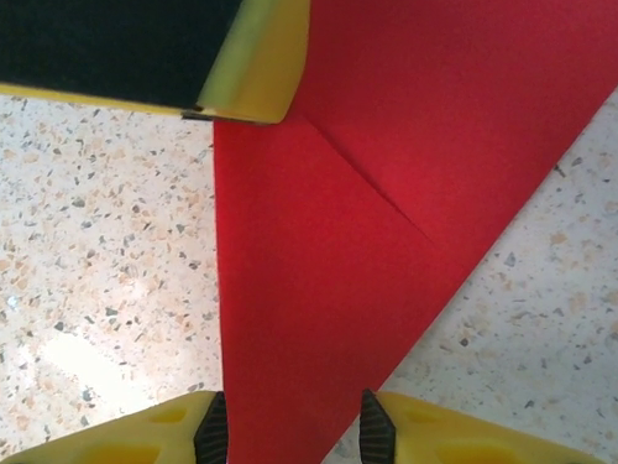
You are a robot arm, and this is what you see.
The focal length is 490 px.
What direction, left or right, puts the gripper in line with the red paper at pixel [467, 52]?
right
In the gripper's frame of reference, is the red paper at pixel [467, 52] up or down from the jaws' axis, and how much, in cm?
up: 5.8
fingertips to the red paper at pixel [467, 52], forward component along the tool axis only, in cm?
8.2
